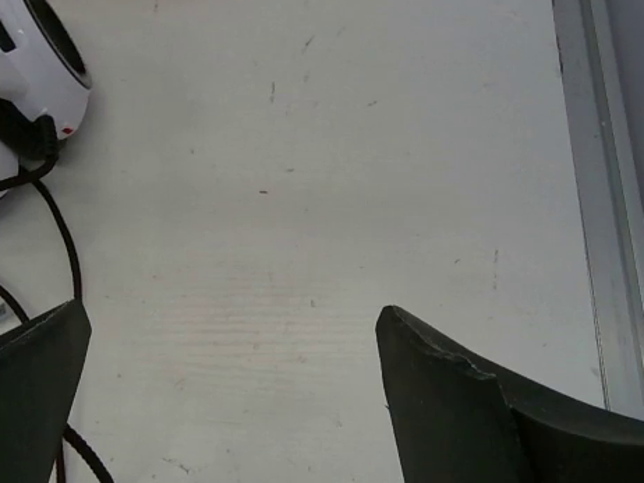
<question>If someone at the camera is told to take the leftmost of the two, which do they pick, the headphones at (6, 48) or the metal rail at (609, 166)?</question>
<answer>the headphones</answer>
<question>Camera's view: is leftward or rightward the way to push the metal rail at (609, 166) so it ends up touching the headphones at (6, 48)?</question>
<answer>leftward</answer>
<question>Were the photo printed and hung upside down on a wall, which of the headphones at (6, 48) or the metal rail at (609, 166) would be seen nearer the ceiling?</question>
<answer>the metal rail</answer>
